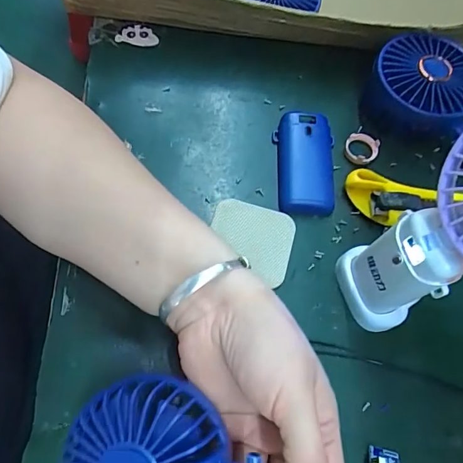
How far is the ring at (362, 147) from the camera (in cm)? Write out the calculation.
Edge pixels: (344, 149), (379, 149)
Real size: about 3.0 cm
Apparent size = 379 - 344 = 35 px
Focal length: about 400 px
Distance = focal length * real size / apparent size = 400 * 3.0 / 35 = 34.3 cm
